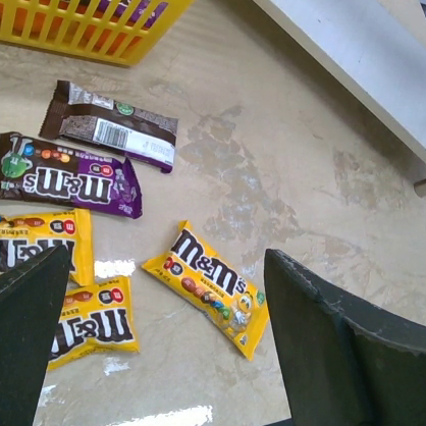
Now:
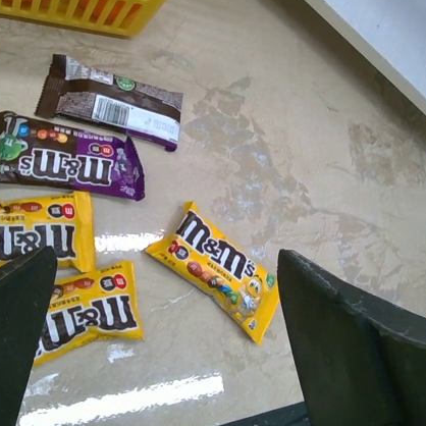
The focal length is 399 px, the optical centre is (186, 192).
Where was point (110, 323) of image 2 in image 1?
[108, 335]
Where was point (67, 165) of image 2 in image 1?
[69, 183]
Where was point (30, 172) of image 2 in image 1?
[33, 189]
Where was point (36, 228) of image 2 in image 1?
[38, 242]
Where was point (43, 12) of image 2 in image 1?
[50, 42]
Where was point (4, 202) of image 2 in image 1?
[9, 217]
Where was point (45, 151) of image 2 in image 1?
[48, 170]
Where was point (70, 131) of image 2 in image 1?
[72, 152]
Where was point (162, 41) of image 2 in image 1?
[159, 70]
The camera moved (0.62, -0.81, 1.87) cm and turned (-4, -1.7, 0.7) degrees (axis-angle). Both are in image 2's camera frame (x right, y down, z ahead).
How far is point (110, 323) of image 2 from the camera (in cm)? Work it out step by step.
Same point in image 1: (108, 335)
Lens distortion: small
Corrected for the turn = (108, 335) rotated by (4, 1.7, -0.7) degrees = (123, 304)
Shift in y = 304 − 323 = -19 px
Pixels from centre = 304 − 192 = 112 px
Depth = (focal length × move down − pixels from centre × move ahead) / shift = (399 × (-0.81) − 112 × 1.87) / (-19) = (-323.19 − 209.44) / (-19) = -532.63 / (-19) = 28.0 cm
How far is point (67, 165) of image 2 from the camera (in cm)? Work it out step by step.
Same point in image 1: (69, 183)
Lens distortion: small
Corrected for the turn = (69, 183) rotated by (4, 1.7, -0.7) degrees = (81, 157)
Shift in x = 81 − 67 = 14 px
Pixels from centre = 81 − 186 = -105 px
Depth = (focal length × move right − pixels from centre × move ahead) / shift = (399 × 0.62 − (-105) × 1.87) / 14 = (247.38 − (-196.35)) / 14 = 443.73 / 14 = 31.7 cm
